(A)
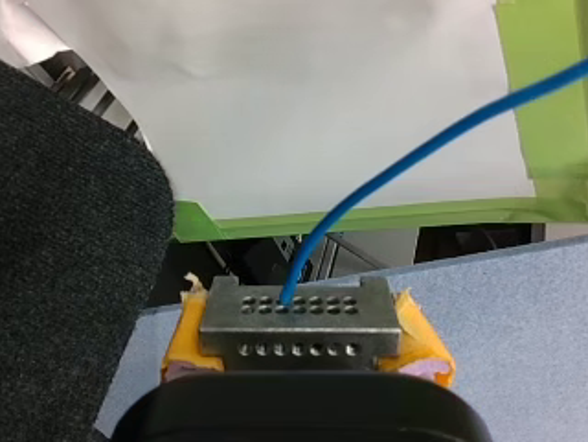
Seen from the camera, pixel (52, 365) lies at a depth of 34.1 centimetres.
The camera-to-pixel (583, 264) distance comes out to 33.1 centimetres.
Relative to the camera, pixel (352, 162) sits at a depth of 34.3 centimetres.
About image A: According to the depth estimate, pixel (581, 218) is 32.2 centimetres from the camera.
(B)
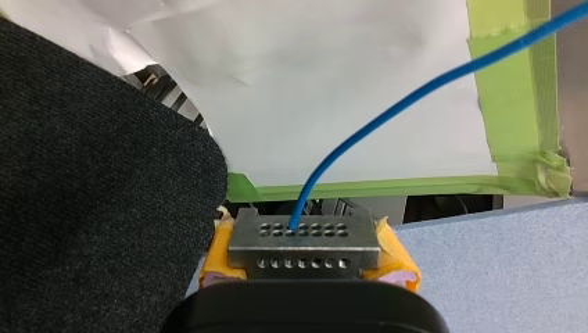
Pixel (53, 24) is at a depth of 36.6 centimetres.
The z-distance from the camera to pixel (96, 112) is 37.6 centimetres.
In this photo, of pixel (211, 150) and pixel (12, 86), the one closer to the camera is pixel (12, 86).
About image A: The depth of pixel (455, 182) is 33.2 centimetres.
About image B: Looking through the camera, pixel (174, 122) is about 41.1 centimetres away.
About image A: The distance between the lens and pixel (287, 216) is 41.5 centimetres.
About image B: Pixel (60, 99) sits 36.4 centimetres from the camera.
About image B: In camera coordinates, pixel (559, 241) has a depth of 33.8 centimetres.
